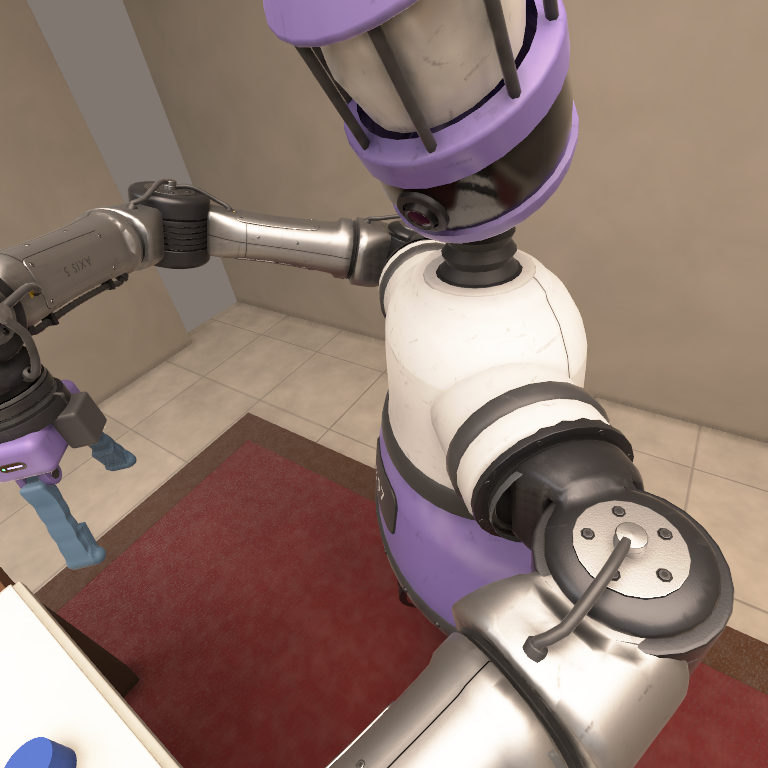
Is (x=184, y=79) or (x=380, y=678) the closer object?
(x=380, y=678)

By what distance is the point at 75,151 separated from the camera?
1968mm

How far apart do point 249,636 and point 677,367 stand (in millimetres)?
1740

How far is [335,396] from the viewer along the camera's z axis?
2154 mm

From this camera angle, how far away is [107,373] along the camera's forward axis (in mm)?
2347

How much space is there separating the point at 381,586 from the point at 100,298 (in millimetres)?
1961

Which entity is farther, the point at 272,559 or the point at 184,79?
the point at 184,79

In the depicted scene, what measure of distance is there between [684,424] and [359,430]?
4.320ft

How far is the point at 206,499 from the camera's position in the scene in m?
1.743

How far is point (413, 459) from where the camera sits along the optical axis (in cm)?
46.6

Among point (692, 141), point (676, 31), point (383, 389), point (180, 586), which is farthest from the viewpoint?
point (383, 389)

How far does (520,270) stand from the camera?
1.303 ft

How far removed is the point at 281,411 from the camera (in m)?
2.118

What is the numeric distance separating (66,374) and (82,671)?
206.7 centimetres

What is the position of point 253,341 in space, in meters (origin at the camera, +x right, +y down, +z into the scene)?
(-0.784, -0.255, 2.648)

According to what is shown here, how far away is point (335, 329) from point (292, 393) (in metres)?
0.587

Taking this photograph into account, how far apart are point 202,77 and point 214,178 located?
489 mm

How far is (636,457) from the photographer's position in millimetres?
1655

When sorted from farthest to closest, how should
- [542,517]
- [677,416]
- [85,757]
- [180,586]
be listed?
[677,416] → [180,586] → [85,757] → [542,517]

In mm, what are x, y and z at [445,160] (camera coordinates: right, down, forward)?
(36, -132, 259)

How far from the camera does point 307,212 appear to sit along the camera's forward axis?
2220 mm

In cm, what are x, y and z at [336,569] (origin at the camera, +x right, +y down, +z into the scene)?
(-15.6, 61.0, 144.8)

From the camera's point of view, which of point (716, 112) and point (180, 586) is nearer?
point (716, 112)
